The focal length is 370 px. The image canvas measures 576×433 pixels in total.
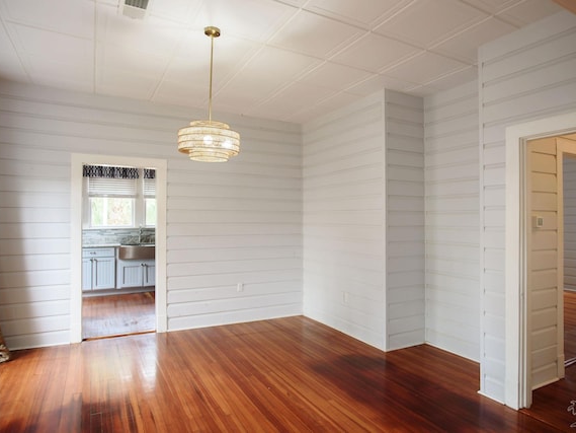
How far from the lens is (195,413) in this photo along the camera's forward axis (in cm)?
287

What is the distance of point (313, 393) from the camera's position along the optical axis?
10.4 ft

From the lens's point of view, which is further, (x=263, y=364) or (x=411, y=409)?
(x=263, y=364)

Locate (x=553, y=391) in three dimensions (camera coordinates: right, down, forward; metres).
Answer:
(2.29, 1.51, 3.10)

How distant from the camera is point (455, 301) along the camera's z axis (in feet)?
13.4

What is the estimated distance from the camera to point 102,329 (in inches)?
201

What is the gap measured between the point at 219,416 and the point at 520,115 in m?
3.33

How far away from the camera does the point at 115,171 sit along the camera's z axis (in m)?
7.64

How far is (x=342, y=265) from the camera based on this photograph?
4.95m

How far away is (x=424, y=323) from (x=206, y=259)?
118 inches

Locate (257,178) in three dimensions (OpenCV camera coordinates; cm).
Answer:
(-45, -56, 555)

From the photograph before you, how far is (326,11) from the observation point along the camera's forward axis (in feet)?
8.90

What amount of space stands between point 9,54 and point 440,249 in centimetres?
482

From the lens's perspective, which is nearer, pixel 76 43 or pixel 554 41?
pixel 554 41

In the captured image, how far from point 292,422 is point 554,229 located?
109 inches

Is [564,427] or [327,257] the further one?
[327,257]

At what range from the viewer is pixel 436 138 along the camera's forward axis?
14.1 ft

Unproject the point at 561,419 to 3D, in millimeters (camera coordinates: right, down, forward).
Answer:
(2050, 1517, 2691)

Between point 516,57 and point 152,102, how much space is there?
13.6 ft

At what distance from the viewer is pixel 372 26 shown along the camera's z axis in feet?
9.57

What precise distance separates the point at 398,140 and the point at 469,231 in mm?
1295

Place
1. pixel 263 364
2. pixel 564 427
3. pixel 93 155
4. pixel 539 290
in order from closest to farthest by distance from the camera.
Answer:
pixel 564 427, pixel 539 290, pixel 263 364, pixel 93 155

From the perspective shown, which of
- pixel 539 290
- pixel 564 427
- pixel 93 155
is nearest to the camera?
pixel 564 427
